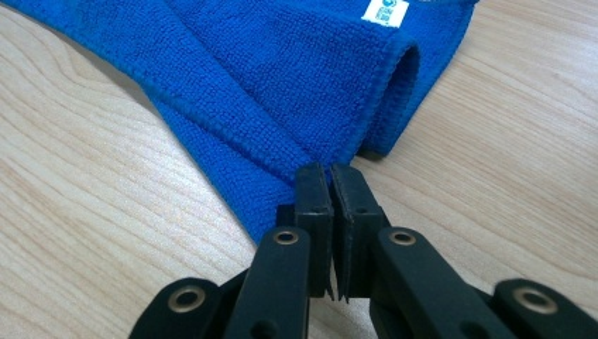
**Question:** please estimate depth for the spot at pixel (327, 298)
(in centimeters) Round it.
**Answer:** 10 centimeters

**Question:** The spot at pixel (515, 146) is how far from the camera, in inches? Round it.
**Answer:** 5 inches

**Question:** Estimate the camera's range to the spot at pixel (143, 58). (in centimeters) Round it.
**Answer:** 14 centimeters

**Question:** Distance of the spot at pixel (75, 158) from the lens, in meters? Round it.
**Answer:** 0.12 meters

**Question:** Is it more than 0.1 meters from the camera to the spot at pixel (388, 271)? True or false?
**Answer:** false

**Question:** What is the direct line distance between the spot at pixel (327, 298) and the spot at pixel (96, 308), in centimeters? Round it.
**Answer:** 7 centimeters

